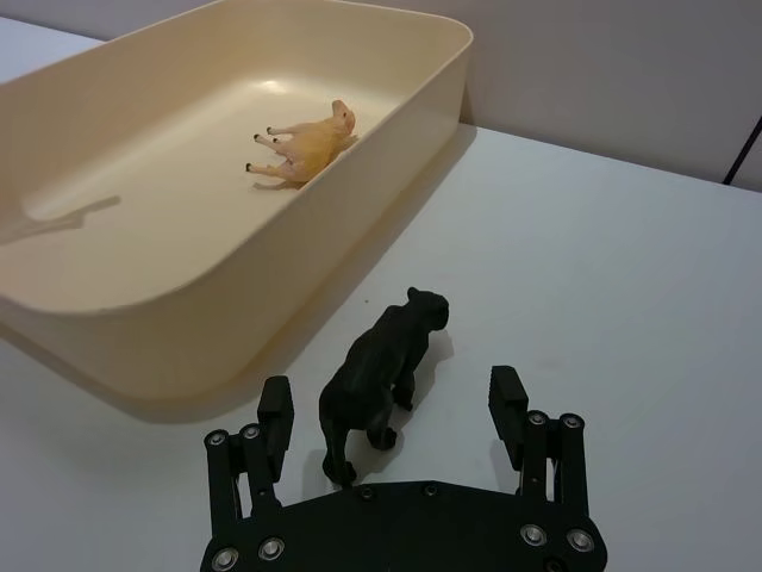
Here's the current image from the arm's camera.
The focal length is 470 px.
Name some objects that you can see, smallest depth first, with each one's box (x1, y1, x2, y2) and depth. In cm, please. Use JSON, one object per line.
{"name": "black panther figurine", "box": [319, 287, 449, 487], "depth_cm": 18.4}
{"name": "beige plastic bin", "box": [0, 0, 473, 399], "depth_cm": 30.9}
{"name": "tan toy animal", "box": [245, 100, 355, 182], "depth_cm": 34.7}

